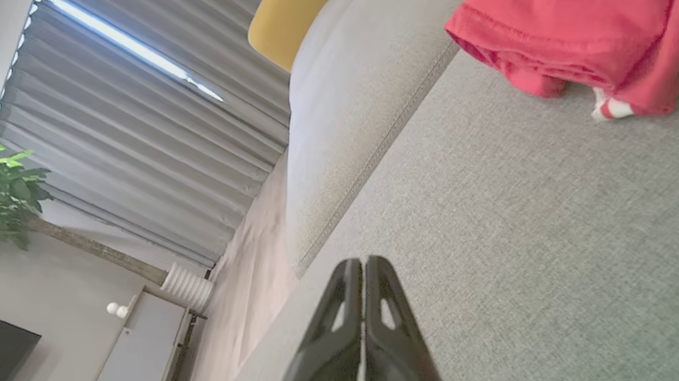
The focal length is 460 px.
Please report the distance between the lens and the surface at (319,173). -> Depth: 0.72 metres.
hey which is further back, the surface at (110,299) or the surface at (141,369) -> Farther: the surface at (110,299)
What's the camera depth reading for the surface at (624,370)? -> That's 0.14 metres.
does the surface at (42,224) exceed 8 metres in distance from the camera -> No.
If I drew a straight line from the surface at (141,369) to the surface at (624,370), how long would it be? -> Roughly 2.82 metres.
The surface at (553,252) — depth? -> Maybe 0.18 metres.
